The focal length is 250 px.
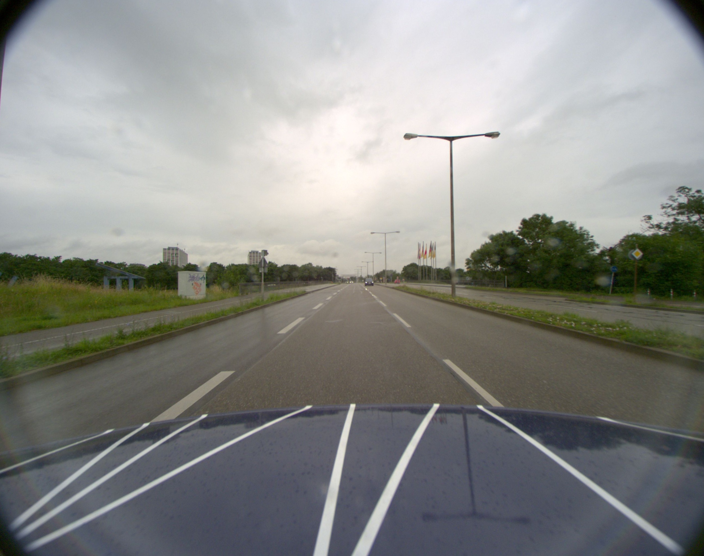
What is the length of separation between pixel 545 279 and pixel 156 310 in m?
38.5

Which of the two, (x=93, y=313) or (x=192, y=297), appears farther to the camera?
(x=192, y=297)

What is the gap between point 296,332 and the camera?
7.85 meters

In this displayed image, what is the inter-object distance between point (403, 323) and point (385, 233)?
134 feet

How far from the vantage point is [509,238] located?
33.3m

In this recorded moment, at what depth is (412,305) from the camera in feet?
45.6

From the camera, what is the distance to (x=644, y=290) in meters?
22.9

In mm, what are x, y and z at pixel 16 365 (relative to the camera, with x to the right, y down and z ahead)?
(-6039, 1510, 4439)

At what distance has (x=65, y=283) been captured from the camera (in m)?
13.9

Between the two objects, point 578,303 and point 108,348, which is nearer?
point 108,348

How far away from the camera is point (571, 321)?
6.93 metres

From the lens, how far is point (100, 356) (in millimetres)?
5508

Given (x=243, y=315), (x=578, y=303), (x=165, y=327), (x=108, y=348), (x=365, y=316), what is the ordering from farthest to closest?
(x=578, y=303) > (x=243, y=315) > (x=365, y=316) > (x=165, y=327) > (x=108, y=348)

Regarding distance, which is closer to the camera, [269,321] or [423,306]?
[269,321]

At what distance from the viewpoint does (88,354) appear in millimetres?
5460

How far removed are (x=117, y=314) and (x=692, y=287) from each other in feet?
142

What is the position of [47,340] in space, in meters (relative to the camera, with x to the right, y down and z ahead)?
(-8.65, 1.68, 6.99)

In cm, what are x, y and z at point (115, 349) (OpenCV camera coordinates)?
(-570, 165, 590)

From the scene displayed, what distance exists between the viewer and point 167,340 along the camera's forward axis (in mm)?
7250

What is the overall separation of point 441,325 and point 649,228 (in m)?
43.2

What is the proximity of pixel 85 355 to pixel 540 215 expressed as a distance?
4186 centimetres

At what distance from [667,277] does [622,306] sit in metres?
15.7

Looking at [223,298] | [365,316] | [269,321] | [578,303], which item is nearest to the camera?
[269,321]
